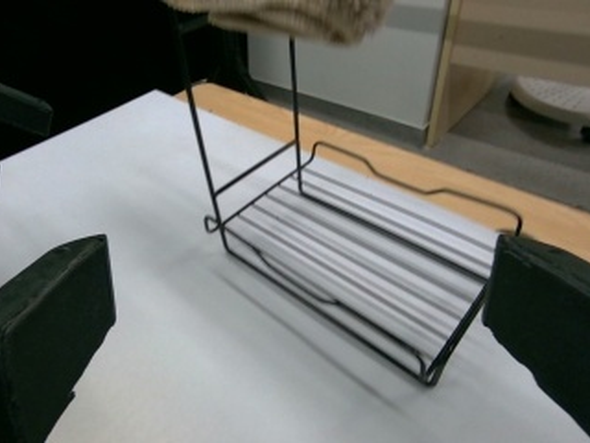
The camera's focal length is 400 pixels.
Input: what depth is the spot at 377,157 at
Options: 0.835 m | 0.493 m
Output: 0.493 m
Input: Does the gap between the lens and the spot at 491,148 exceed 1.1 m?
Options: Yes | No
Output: Yes
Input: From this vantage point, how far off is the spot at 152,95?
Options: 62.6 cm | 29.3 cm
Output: 62.6 cm
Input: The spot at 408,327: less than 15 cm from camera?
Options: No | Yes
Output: No
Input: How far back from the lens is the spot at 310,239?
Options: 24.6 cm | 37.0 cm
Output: 37.0 cm
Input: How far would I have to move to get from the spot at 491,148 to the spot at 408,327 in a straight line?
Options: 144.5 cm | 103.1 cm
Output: 144.5 cm
